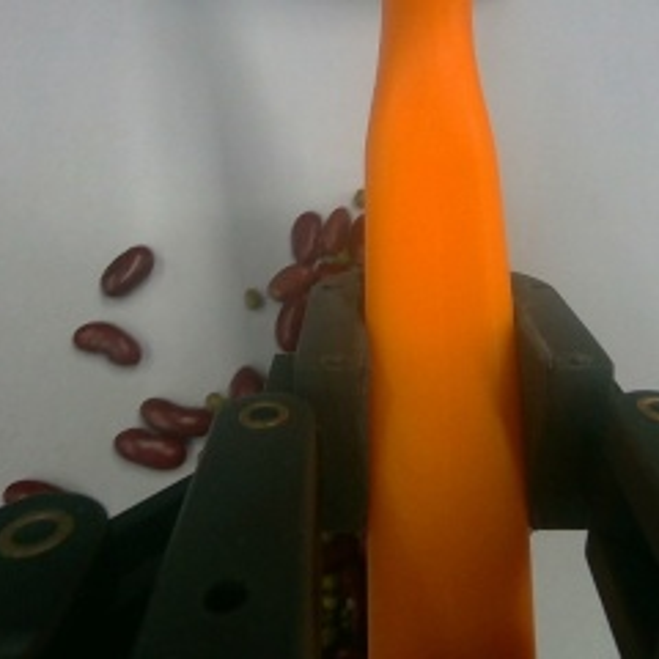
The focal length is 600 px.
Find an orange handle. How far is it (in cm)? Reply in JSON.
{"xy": [446, 492], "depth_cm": 7.5}
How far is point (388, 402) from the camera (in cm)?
7.8
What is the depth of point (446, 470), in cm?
7.5
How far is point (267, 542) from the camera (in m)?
0.05
